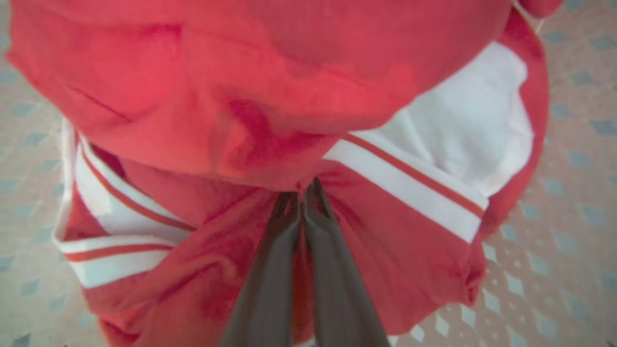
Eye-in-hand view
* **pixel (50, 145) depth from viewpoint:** 11 centimeters
